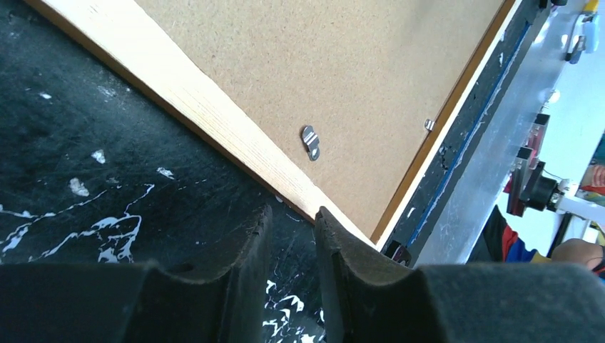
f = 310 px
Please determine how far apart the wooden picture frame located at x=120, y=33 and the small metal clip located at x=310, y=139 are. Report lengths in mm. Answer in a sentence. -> The distance is about 99 millimetres.
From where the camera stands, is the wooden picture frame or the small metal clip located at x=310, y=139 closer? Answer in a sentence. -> The wooden picture frame is in front.
